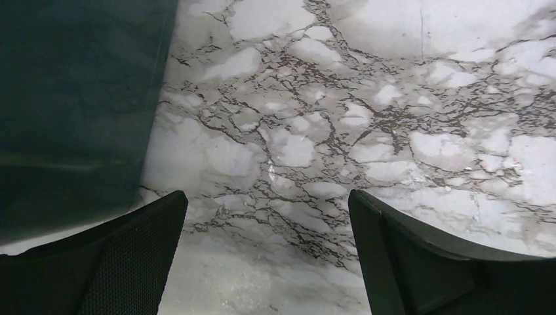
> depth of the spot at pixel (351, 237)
About 177mm.
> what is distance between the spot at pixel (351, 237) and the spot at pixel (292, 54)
About 126mm.
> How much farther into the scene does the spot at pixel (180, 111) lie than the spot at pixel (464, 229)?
About 26mm.
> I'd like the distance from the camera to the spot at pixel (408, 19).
About 186mm.
